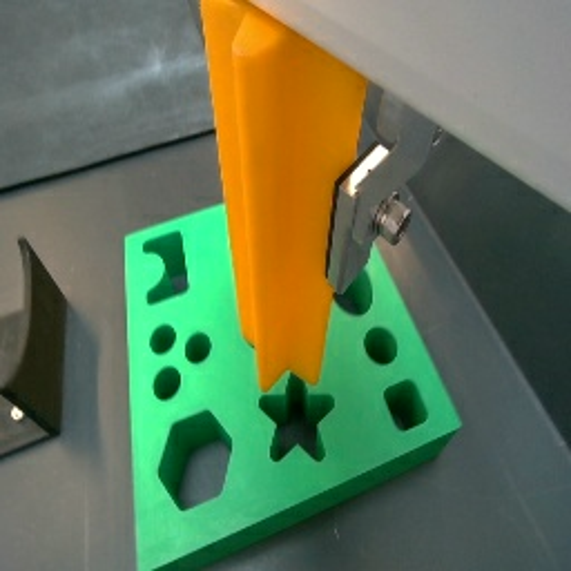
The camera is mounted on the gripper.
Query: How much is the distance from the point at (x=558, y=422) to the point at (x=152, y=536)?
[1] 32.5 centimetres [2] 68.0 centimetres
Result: 1
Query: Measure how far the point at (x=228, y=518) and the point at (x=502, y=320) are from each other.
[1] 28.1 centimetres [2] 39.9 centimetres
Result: 1
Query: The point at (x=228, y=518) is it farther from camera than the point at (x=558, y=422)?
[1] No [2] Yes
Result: 1
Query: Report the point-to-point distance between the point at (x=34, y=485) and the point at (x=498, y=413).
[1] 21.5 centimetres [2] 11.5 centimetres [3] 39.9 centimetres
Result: 3
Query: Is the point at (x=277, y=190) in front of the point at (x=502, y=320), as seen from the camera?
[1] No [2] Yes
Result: 2
